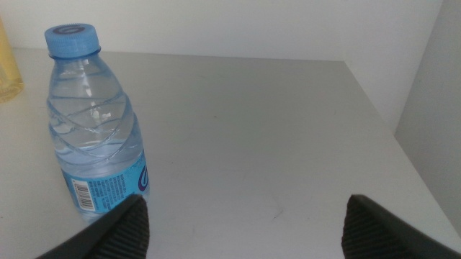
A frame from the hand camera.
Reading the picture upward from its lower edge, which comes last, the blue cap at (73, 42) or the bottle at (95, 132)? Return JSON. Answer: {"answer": "the blue cap"}
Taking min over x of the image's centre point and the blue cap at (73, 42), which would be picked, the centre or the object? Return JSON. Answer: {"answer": "the object"}
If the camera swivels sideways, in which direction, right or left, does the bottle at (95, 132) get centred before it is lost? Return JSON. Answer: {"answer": "left"}
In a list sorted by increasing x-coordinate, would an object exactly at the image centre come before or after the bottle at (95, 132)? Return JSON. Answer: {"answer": "after"}
